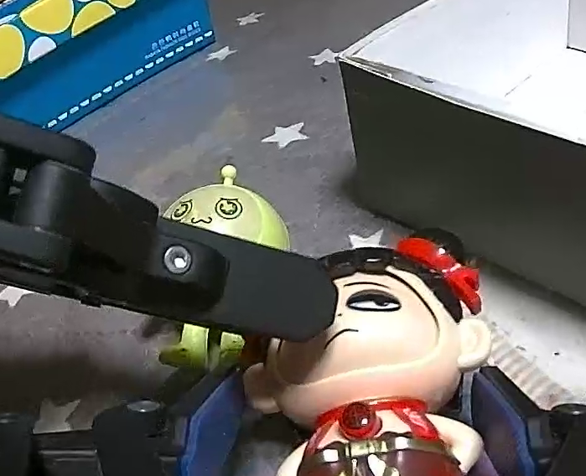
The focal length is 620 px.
please estimate depth for the spot at [249, 32]
A rough figure will do. Answer in a sentence.
Answer:
The depth of the spot at [249, 32] is 46 centimeters.
Please report the distance between the lens and the spot at [396, 287]. A rough figure will do. Answer in a sentence.
Answer:
The spot at [396, 287] has a depth from the camera of 14 centimeters.
So how far away from us is the spot at [102, 378] in this picture? A rough figure will do. Answer in a sentence.
Answer:
By my estimate, the spot at [102, 378] is 22 centimeters from the camera.
How far is the spot at [277, 313] from where the picture was taken? A rough figure will do. Answer in a sentence.
Answer:
Along the camera's viewing axis, the spot at [277, 313] is 13 centimeters out.
How far away does the spot at [197, 344] sit from the point where this was shot? A rough figure will do. Answer in a sentence.
Answer:
The camera sees the spot at [197, 344] at a depth of 21 centimeters.
In this image, which is closer: the spot at [97, 284] or the spot at [321, 387]? Answer in a sentence.
Answer:
Of the spot at [97, 284] and the spot at [321, 387], the camera is closer to the spot at [97, 284].
If you measured straight from the spot at [197, 344] to the spot at [102, 378] with a ruler, what would you get? A rough figure will do. Answer in a sentence.
Answer:
distance from the spot at [197, 344] to the spot at [102, 378] is roughly 5 centimeters
